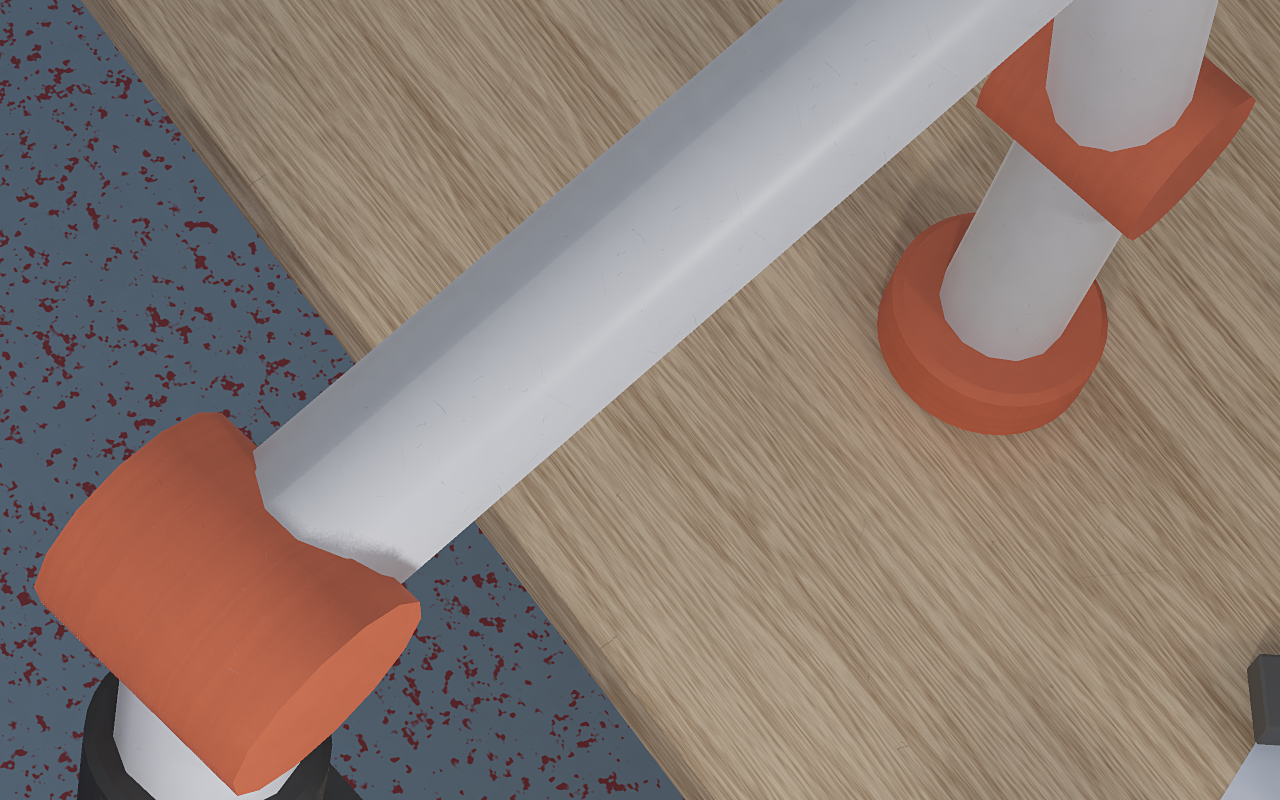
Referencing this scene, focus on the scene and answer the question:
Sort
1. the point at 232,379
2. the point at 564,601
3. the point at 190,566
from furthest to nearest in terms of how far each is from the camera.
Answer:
the point at 232,379, the point at 564,601, the point at 190,566

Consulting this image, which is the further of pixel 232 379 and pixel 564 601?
pixel 232 379

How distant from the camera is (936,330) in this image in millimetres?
1476

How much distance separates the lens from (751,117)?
3.215 ft

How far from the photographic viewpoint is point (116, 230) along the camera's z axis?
86.69 inches

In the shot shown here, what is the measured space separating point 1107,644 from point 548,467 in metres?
0.25

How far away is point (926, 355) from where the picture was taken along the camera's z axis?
1.47 meters

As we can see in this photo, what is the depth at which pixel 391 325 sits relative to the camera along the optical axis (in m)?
1.47

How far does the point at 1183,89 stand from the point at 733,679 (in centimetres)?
32.3

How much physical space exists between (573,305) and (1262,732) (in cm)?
57.7

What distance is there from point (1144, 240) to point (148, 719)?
71.1 cm

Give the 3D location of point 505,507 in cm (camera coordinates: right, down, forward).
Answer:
(-5.7, 4.5, 143.6)

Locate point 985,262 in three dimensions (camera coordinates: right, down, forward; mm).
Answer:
(145, -58, 1430)

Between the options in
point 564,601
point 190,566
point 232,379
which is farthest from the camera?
point 232,379

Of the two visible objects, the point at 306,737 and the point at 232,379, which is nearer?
the point at 306,737

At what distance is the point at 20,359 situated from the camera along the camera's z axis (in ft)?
7.04

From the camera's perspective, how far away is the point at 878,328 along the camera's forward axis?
1.51 m

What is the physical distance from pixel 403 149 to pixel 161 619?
1.970 feet

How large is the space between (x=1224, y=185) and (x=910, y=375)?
205 millimetres

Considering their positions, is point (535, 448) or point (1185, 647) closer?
point (535, 448)

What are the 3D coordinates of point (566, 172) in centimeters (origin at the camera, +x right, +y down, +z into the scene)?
(-3.3, -10.2, 152.1)

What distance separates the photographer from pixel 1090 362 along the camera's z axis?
1484 millimetres

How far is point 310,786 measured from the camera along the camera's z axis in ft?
3.35
